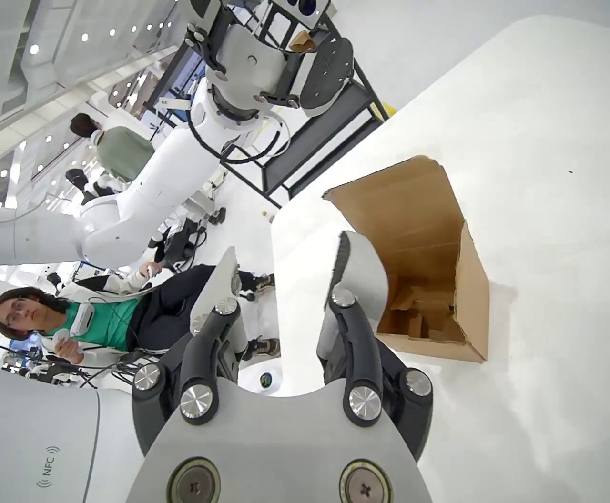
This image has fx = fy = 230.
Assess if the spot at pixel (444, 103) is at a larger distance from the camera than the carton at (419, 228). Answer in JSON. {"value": true}
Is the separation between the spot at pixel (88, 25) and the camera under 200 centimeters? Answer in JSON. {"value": false}
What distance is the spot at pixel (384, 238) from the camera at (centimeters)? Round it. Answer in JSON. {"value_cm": 21}
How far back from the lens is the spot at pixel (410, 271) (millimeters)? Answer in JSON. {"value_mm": 236}
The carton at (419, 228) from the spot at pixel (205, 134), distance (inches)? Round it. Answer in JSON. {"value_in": 10}
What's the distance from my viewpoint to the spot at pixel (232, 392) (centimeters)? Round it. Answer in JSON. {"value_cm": 6}
